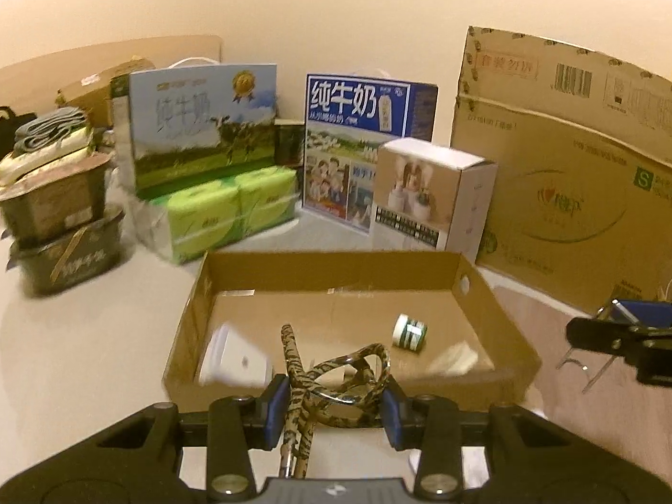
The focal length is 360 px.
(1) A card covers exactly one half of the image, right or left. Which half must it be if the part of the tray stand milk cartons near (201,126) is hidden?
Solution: Left.
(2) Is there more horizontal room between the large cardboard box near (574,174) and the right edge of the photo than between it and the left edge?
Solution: No.
